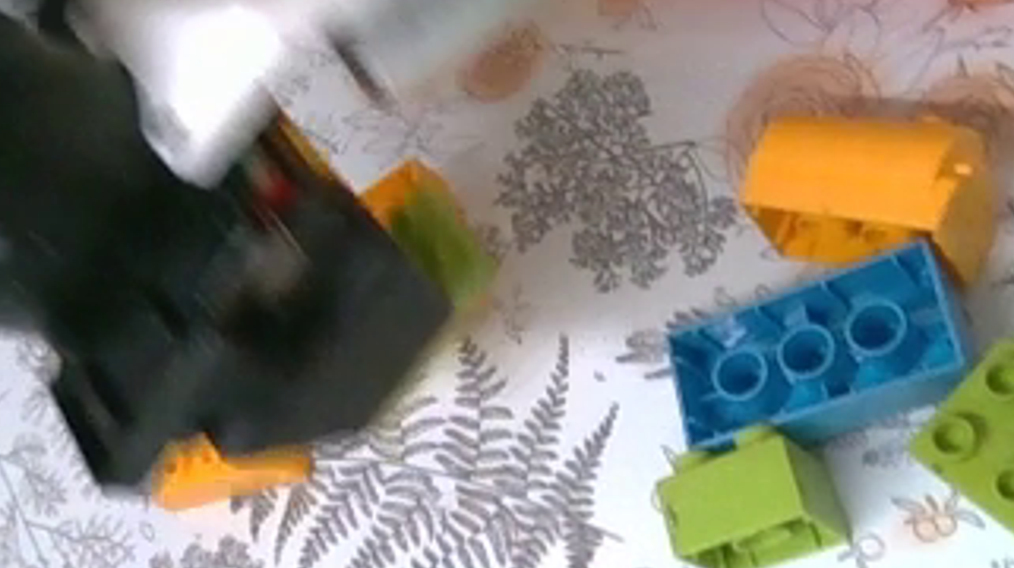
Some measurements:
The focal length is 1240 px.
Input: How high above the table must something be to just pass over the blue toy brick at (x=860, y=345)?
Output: Measured up from the table, the highest point of the blue toy brick at (x=860, y=345) is at 2.5 cm.
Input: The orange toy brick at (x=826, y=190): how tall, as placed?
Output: In this pose, the height of the orange toy brick at (x=826, y=190) is 3.4 cm.
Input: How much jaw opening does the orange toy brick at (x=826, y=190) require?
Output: From the image, the width of the orange toy brick at (x=826, y=190) is estimated at 3.3 cm.
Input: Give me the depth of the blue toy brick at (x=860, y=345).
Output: The distance between the lens and the blue toy brick at (x=860, y=345) is 27.7 cm.
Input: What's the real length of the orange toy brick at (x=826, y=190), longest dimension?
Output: From one end to the other, the orange toy brick at (x=826, y=190) is roughly 5.5 cm.
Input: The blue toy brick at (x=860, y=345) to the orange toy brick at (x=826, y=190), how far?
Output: Measured point to point, the blue toy brick at (x=860, y=345) and the orange toy brick at (x=826, y=190) are 3.6 cm apart.
